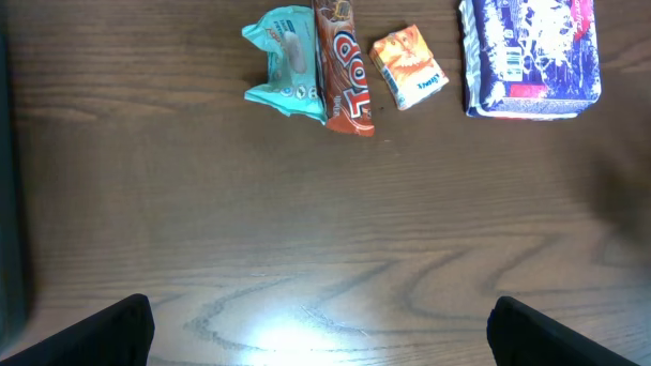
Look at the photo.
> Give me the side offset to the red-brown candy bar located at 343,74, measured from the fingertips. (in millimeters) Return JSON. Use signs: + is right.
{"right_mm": 24}
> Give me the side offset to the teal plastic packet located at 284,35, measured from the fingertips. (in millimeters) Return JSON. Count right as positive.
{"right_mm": -32}
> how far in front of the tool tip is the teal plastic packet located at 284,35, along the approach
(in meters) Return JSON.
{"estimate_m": 0.286}
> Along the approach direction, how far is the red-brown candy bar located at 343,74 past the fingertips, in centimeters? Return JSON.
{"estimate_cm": 28.2}
